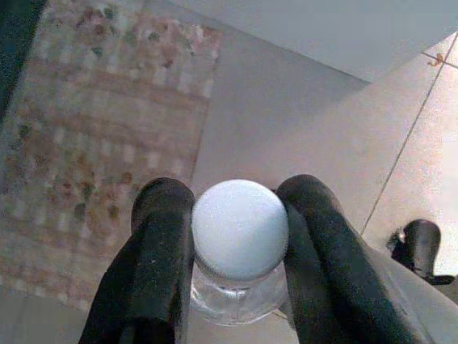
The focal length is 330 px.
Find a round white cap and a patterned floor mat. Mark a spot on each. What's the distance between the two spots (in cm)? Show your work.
Round white cap: at (240, 228), depth ≈ 8.3 cm
Patterned floor mat: at (98, 140), depth ≈ 69.5 cm
Offset across the image ≈ 27.1 cm
Depth offset = 69.5 − 8.3 = 61.2 cm
Distance = √(offset across the image² + depth offset²) = √(27.1² + 61.2²) = 66.9 cm
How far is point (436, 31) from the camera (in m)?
0.408
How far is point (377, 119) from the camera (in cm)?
64.8
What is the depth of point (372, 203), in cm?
65.8
